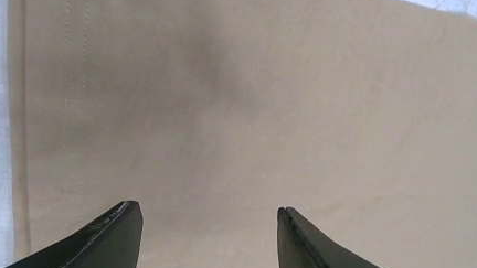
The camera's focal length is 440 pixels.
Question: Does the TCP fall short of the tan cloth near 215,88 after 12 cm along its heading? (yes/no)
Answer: no

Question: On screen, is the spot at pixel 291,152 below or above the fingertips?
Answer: above

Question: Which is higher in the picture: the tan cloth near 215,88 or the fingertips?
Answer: the tan cloth near 215,88

